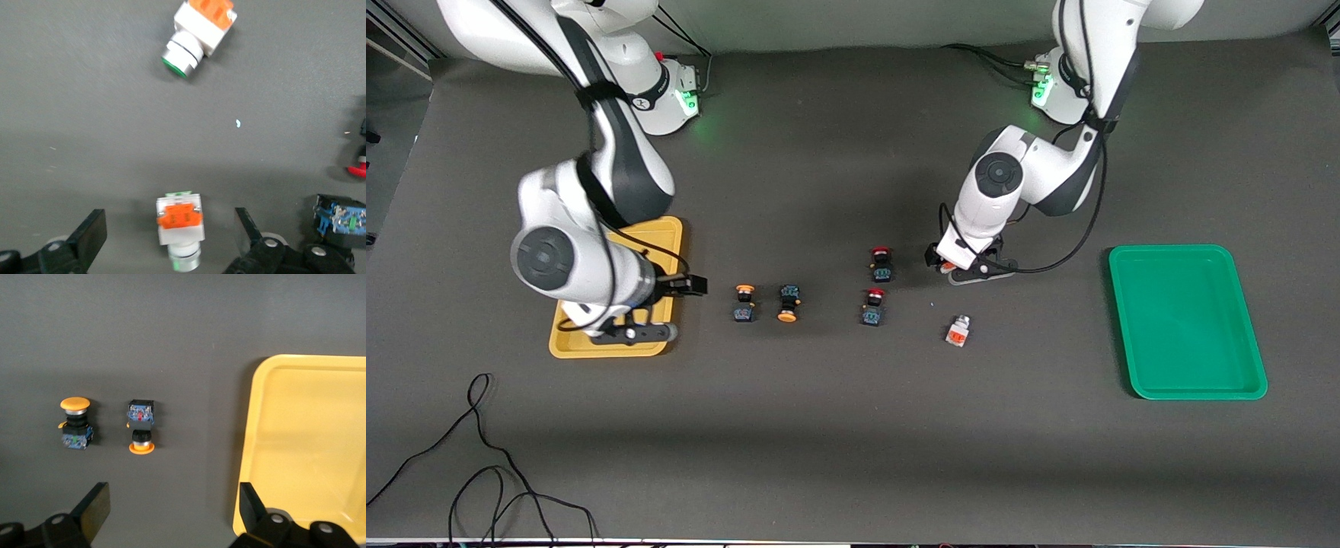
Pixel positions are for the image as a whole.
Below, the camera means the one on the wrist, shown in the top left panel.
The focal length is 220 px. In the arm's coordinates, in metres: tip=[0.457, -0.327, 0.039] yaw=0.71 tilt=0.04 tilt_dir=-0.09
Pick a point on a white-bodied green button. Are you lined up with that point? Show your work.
White-bodied green button: pixel (180, 231)
Where the gripper would land: (171, 213)
Offset right in the image ~ 0.006 m
Offset up in the image ~ -0.016 m
Image right, in the arm's axes = (cos(yaw), sin(yaw)) = (cos(0.71), sin(0.71)) = (0.758, 0.652)
Image up, in the arm's axes = (-sin(yaw), cos(yaw)) = (-0.652, 0.758)
Move = offset right * image right + offset up * image up = 0.006 * (0.758, 0.652) + (-0.016) * (-0.652, 0.758) = (0.015, -0.008) m
Target = tip + move = (0.457, -0.327) + (0.015, -0.008) = (0.472, -0.335) m
Length of the move = sqrt(0.015**2 + (-0.008)**2) = 0.017 m
Lined up (within 0.02 m)? 0.017 < 0.02, so yes
